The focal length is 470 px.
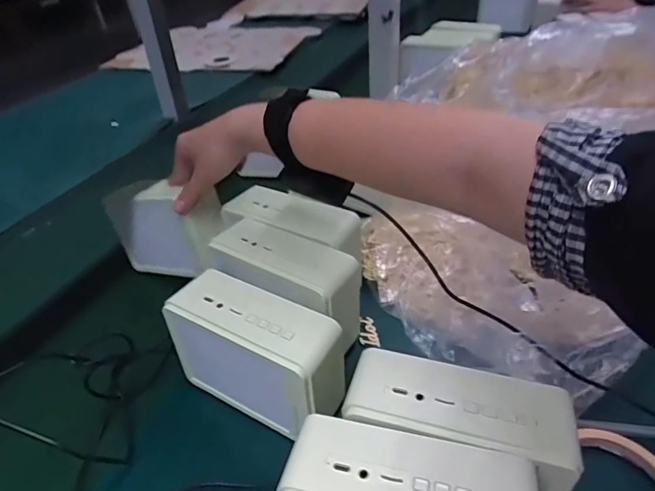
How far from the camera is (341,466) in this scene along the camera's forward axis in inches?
10.49

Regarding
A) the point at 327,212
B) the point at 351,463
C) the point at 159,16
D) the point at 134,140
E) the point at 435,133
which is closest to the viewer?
the point at 351,463

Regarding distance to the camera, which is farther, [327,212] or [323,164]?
[327,212]

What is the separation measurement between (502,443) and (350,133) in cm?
22.4

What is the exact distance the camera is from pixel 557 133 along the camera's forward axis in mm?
253

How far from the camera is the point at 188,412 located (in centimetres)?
42.1

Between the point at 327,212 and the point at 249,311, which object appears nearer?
the point at 249,311

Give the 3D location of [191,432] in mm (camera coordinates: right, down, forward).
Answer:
(-118, 163, 410)

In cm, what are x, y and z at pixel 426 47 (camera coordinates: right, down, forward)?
(20.6, -41.2, 98.1)

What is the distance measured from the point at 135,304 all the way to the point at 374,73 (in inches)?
19.22

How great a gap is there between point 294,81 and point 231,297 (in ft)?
3.135

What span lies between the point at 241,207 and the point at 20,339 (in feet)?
1.213

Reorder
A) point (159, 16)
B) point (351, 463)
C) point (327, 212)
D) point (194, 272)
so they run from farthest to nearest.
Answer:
point (159, 16) > point (194, 272) > point (327, 212) > point (351, 463)

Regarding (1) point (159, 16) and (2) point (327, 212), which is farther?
(1) point (159, 16)

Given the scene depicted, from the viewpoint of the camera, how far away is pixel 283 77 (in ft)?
3.935

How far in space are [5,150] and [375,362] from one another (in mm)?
887

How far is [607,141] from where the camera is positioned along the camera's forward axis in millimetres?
237

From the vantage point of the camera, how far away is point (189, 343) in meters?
0.389

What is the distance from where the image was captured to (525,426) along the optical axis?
0.913ft

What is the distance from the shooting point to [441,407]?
291 mm

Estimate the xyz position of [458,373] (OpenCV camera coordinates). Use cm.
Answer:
(8.6, 8.4, 30.9)

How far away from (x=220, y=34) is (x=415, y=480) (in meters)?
1.477

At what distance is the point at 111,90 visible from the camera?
3.319ft
